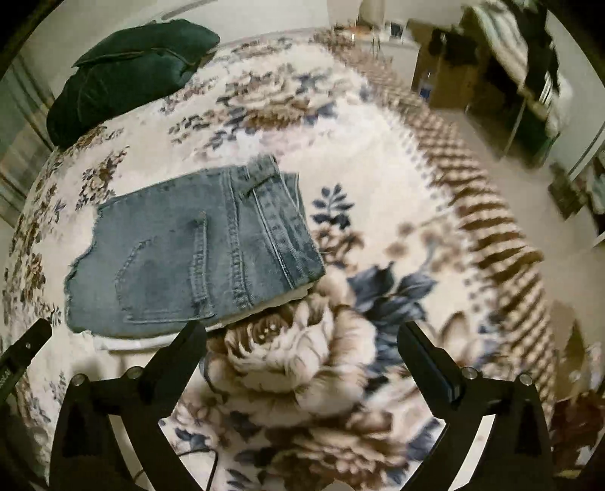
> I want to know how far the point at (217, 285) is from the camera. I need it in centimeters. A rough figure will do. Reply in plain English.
The point at (217, 285) sits 21 cm from the camera.
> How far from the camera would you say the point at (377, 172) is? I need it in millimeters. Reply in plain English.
The range from the camera to the point at (377, 172) is 334 mm.
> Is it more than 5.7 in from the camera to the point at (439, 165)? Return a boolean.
True
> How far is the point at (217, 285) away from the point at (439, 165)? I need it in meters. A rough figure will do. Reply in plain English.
In the real scene, the point at (217, 285) and the point at (439, 165) are separated by 0.39 m, point to point.
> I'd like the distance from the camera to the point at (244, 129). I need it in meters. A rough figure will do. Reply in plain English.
From where the picture was taken, the point at (244, 129) is about 0.42 m away.
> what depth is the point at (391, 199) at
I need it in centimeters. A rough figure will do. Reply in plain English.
From the viewpoint of this photo, the point at (391, 199) is 31 cm away.
